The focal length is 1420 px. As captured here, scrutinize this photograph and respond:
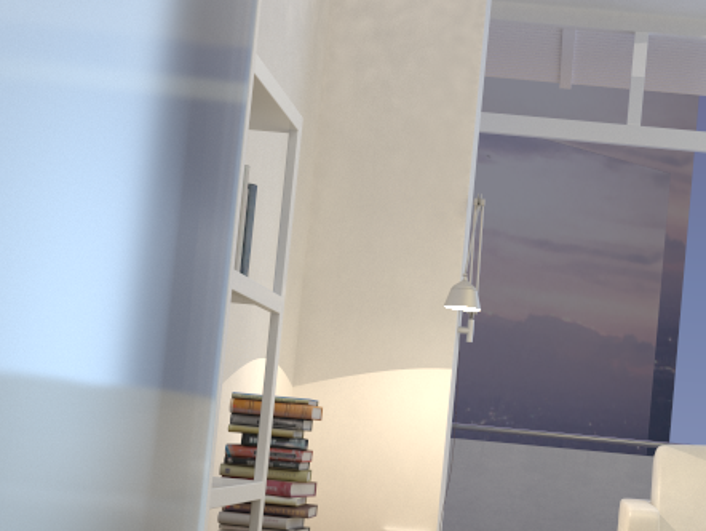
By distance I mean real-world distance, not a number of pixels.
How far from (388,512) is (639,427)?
978 cm

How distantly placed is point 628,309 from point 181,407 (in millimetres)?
14131

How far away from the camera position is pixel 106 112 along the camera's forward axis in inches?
57.0

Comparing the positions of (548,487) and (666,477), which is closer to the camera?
(666,477)

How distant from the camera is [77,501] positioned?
1445 mm

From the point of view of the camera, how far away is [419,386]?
638cm

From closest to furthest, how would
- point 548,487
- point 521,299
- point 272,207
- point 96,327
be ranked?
point 96,327, point 272,207, point 548,487, point 521,299

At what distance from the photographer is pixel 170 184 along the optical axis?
169 cm

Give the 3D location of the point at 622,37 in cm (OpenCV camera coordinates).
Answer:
(177, -150, 932)

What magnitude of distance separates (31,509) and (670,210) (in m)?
15.8

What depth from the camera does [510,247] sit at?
14.7 metres

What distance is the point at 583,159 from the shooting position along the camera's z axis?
1529cm

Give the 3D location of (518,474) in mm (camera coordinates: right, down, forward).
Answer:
(1164, 1474, 9910)

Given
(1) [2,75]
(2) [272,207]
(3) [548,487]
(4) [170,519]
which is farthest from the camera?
(3) [548,487]

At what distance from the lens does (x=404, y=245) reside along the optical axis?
6.47 m

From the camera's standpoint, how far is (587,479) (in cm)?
984

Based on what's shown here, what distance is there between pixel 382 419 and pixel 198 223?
4614 mm

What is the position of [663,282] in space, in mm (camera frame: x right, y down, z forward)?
(3655, 187, 16457)

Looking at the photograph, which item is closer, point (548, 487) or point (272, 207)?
point (272, 207)

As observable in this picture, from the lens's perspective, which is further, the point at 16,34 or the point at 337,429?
the point at 337,429

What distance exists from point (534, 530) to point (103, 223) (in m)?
8.73

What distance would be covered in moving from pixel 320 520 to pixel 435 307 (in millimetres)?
1086

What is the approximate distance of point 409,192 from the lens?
6.49m
